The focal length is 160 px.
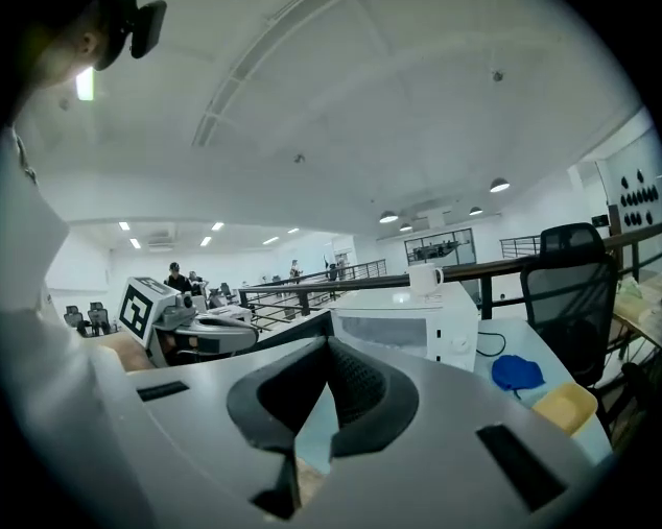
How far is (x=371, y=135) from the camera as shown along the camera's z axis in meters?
2.295

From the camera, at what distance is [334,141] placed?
241.6cm

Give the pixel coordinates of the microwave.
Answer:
(408,321)

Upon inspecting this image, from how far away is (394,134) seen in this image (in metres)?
2.255

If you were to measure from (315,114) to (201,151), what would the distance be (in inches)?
77.61

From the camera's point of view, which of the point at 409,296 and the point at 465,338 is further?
the point at 409,296

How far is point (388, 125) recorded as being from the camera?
2.079 meters

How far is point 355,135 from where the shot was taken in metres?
2.295

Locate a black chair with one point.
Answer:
(564, 280)

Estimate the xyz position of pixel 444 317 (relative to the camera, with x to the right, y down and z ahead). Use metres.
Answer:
(0.281, 0.134, 0.333)

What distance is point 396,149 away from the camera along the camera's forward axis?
2.631 meters

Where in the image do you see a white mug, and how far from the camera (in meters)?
(424,278), 0.441 meters

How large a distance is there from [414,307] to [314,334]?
1.003 feet

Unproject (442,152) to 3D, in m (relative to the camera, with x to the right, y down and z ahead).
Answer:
(2.419, -2.403, 2.545)

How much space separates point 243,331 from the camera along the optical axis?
7.02 inches

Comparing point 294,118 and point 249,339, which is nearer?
point 249,339

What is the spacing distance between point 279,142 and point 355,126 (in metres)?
1.342

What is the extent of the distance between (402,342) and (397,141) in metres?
3.397

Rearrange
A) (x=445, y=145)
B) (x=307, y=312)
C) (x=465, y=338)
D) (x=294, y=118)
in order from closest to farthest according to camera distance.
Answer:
(x=465, y=338) → (x=307, y=312) → (x=294, y=118) → (x=445, y=145)

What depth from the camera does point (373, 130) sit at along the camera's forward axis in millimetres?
2204
